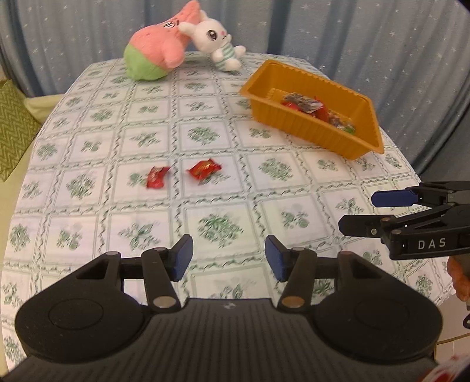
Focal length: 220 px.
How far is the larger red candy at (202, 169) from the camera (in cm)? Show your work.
Real span: about 3.9 cm
Edge pixels: (193, 177), (215, 161)
Span in the image = sqrt((215 - 193)^2 + (177 - 161)^2) = 27 px
Distance from the camera = focal length * real span / span in the image = 220 * 3.9 / 27 = 31.8 cm
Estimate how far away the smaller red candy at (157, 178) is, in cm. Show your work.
Real span: about 2.9 cm
Edge pixels: (156, 188), (159, 167)
Span in the image = sqrt((159 - 156)^2 + (188 - 167)^2) = 21 px
Distance from the camera = focal length * real span / span in the image = 220 * 2.9 / 21 = 30.4 cm
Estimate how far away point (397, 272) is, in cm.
23.5
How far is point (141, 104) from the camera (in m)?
0.401
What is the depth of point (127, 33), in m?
0.644
